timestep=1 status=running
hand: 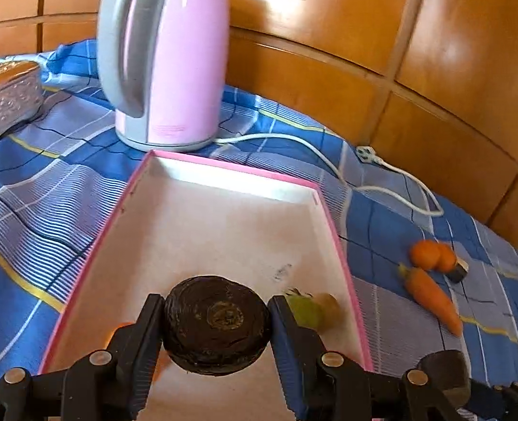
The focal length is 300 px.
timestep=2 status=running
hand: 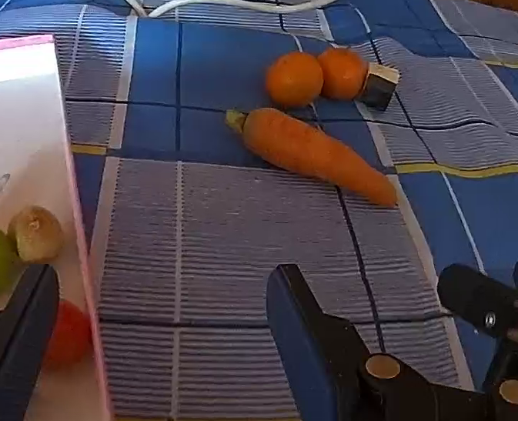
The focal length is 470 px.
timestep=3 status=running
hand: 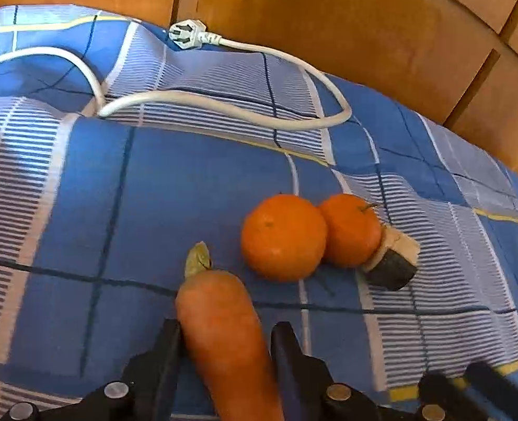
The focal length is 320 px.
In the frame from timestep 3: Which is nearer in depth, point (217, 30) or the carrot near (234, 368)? the carrot near (234, 368)
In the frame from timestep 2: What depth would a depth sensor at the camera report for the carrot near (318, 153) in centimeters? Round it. about 26 cm
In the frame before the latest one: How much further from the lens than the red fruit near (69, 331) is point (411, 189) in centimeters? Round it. about 13 cm
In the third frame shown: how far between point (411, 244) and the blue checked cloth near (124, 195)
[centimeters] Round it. about 15 cm
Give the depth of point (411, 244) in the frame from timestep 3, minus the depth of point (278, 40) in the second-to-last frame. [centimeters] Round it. -20 cm
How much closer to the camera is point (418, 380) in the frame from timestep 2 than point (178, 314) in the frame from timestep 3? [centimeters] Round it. 3 cm
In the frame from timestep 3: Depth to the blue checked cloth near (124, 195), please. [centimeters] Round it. about 15 cm
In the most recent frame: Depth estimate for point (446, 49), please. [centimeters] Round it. about 32 cm
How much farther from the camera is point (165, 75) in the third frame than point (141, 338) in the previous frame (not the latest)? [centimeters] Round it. 4 cm
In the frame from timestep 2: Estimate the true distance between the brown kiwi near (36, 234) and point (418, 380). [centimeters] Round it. about 16 cm
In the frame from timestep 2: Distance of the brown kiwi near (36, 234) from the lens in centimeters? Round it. about 18 cm
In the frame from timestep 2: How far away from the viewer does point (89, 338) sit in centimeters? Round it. about 16 cm
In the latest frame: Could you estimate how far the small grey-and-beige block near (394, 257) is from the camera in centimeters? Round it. about 16 cm
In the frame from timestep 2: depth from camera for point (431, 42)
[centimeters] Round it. about 42 cm
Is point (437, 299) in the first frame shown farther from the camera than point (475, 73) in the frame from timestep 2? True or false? false
